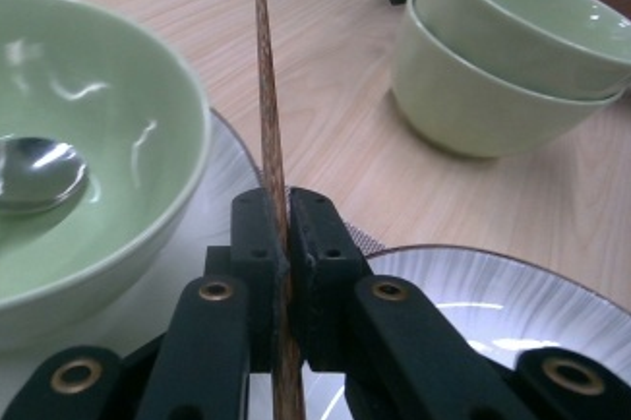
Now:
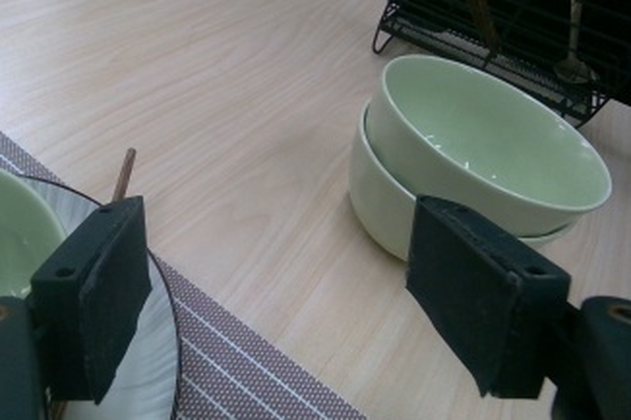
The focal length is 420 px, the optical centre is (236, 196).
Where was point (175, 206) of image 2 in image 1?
[224, 99]
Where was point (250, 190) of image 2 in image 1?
[294, 89]
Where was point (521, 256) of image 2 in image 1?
on the gripper
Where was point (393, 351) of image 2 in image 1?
[445, 222]
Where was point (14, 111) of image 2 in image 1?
hidden
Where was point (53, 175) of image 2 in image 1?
hidden
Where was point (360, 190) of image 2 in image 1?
[409, 76]
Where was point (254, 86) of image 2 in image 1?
[284, 2]
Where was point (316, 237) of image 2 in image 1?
[361, 129]
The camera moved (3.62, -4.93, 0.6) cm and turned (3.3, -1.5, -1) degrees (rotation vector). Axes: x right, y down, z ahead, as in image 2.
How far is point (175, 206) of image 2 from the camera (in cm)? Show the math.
Same point in image 1: (224, 99)
Lens distortion: small
With the camera's turn undone = (224, 99) rotated by (-3.3, 1.5, 1) degrees = (237, 124)
Parallax in y = 124 - 206 = -82 px
Pixels from centre = 124 - 196 = -72 px
Depth = (focal length * move down - pixels from centre * move ahead) / parallax = (420 * (-4.93) - (-72) * 0.6) / (-82) = (-2070.6 - (-43.2)) / (-82) = -2027.4 / (-82) = 24.7 cm
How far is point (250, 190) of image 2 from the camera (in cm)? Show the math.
Same point in image 1: (294, 89)
Lens distortion: small
With the camera's turn undone = (294, 89) rotated by (-3.3, 1.5, 1) degrees = (306, 115)
Parallax in y = 115 - 190 = -75 px
Pixels from centre = 115 - 196 = -81 px
Depth = (focal length * move down - pixels from centre * move ahead) / parallax = (420 * (-4.93) - (-81) * 0.6) / (-75) = (-2070.6 - (-48.6)) / (-75) = -2022 / (-75) = 27.0 cm
